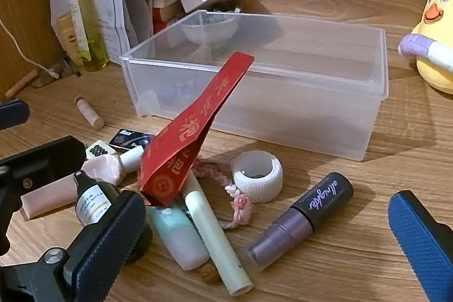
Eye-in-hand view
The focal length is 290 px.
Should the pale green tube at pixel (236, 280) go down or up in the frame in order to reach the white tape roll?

up

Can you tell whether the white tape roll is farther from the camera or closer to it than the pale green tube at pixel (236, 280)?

farther

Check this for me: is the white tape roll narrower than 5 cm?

yes

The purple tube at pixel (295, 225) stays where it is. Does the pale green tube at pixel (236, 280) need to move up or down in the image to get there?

up

